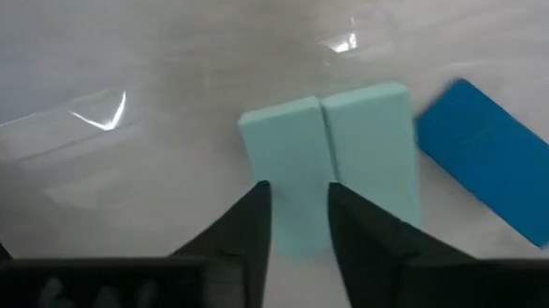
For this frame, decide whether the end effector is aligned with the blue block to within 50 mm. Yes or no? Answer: no
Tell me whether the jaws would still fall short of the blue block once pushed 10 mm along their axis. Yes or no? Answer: yes
